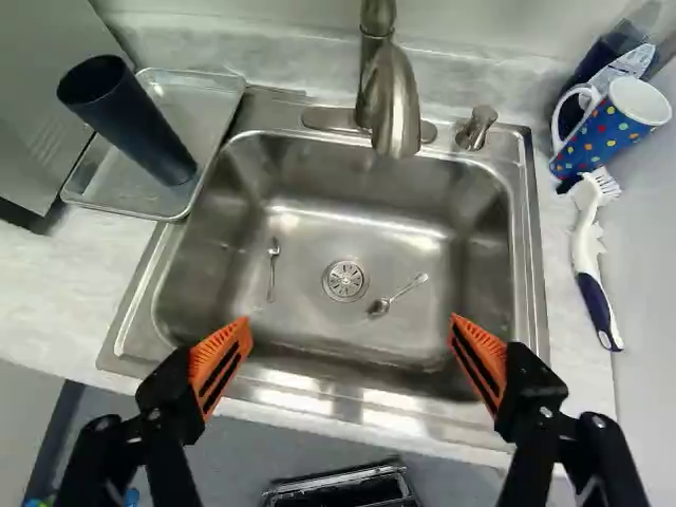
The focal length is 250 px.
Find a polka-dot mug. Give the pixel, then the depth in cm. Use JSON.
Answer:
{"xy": [613, 127], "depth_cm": 33.6}

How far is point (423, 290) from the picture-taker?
1.582ft

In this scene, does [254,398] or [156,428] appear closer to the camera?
[156,428]

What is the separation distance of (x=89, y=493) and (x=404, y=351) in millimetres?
410

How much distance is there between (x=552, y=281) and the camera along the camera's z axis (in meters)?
0.39

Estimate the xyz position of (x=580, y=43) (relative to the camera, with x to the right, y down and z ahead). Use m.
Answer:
(0.380, -0.359, 0.392)

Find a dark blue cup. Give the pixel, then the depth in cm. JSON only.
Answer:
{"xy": [129, 121], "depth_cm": 32.5}

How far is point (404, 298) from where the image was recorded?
0.47m

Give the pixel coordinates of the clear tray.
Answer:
(220, 92)

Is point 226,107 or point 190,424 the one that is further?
point 226,107

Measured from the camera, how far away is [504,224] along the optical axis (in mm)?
437

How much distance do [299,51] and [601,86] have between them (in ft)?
1.61

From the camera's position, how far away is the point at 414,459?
1.05 meters

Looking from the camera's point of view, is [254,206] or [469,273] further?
[254,206]

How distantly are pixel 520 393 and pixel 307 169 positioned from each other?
1.776 feet

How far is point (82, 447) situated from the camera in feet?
0.29

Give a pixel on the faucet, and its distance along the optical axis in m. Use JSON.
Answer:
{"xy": [393, 100], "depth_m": 0.244}

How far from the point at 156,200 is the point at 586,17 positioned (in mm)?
744

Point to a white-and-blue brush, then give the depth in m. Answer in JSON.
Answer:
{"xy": [592, 259], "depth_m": 0.385}

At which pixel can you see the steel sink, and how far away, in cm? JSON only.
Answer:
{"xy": [316, 316], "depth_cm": 45.4}

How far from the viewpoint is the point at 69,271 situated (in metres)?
0.40

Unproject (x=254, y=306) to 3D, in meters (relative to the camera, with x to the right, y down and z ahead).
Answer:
(-0.170, 0.078, 0.459)

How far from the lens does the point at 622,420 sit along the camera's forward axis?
310 millimetres
